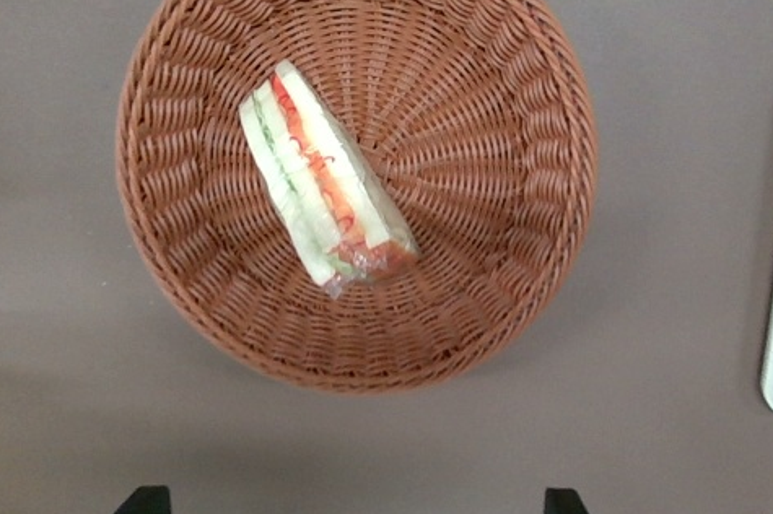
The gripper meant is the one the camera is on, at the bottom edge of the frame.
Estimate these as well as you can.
I want to point straight at the basket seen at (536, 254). In my camera view, up or down? Reply in plain English.
Up, toward the basket.
Which side of the fingers is the basket on, and how far over? Reply in plain English.
Should be 3.8 inches to the right.
To center the sandwich on the gripper's axis, what sideways and vertical motion is required? Reply in plain English.
Move 1.3 inches to the left and 3.4 inches up.
